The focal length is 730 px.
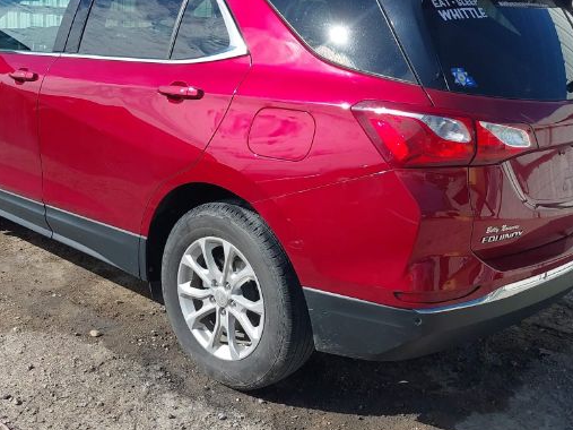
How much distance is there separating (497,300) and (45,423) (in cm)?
180

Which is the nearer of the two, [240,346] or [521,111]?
[521,111]

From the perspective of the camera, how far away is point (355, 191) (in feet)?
8.33

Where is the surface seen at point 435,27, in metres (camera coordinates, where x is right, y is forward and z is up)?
(0.54, 2.63, 0.67)

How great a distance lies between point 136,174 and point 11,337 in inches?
41.3

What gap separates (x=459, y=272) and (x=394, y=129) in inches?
21.6

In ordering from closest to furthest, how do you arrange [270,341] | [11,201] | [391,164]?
[391,164]
[270,341]
[11,201]

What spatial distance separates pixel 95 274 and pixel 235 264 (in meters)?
1.60

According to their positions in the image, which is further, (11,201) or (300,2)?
(11,201)

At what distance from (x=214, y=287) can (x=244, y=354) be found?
31cm

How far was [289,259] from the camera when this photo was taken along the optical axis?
282 cm

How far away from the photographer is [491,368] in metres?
3.56

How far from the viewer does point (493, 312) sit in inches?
107

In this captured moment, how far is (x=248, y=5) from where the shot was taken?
2.98 meters

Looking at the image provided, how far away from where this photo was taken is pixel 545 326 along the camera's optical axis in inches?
159

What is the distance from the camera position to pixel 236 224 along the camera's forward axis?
2897 millimetres

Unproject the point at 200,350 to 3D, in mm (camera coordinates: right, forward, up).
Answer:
(-379, 3238, -594)

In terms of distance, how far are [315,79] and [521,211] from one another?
2.89ft

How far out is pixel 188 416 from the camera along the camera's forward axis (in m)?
3.01

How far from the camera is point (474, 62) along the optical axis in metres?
2.65

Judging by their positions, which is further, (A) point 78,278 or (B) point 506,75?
(A) point 78,278

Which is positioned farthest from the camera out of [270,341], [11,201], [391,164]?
[11,201]

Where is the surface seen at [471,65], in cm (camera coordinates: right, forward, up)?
(67, 264, 54)
